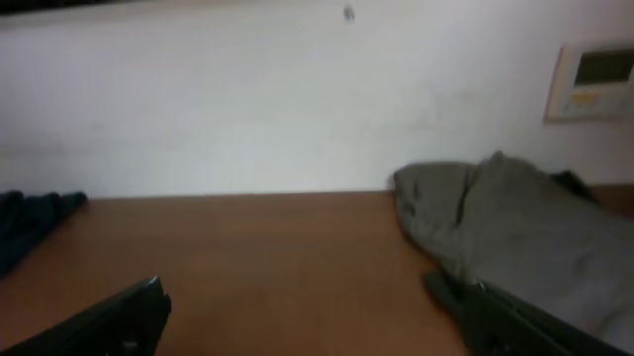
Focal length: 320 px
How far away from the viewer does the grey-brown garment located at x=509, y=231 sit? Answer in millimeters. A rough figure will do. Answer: 426
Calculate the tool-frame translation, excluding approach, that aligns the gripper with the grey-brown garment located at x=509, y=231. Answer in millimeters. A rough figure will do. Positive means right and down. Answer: (259, 172)
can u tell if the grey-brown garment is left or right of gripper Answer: right
